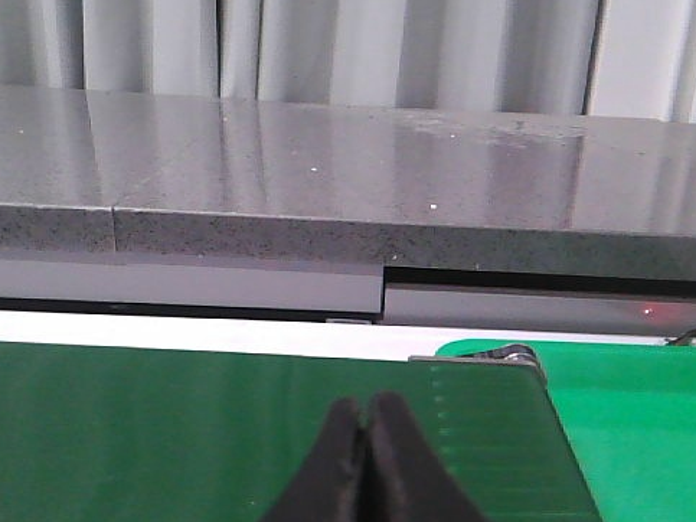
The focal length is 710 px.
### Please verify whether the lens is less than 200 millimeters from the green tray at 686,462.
Nope

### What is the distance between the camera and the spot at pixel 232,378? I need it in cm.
39.0 centimeters

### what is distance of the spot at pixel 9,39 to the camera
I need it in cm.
114.9 centimeters

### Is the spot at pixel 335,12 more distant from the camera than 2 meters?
Nope

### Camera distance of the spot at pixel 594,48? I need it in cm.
113.0 centimeters

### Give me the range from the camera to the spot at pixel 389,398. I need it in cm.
11.1 centimeters

